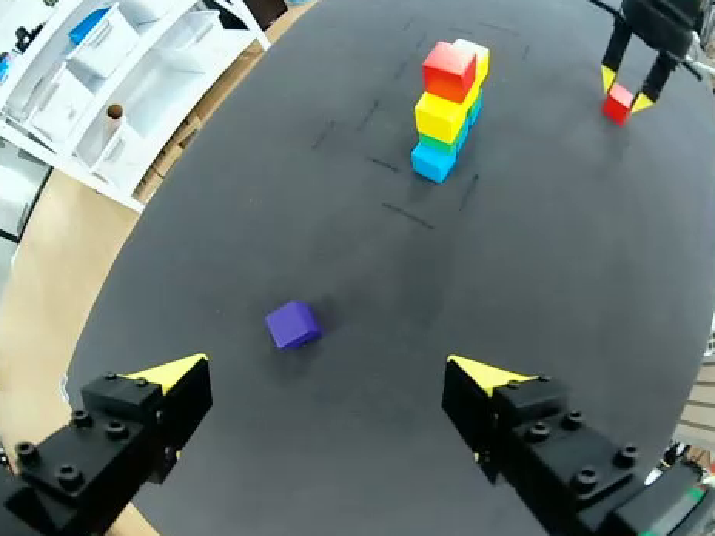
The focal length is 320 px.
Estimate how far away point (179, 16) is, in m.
1.094
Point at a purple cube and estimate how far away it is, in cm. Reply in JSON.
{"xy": [292, 322], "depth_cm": 25.5}
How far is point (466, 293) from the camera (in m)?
0.248
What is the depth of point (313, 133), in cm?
34.5
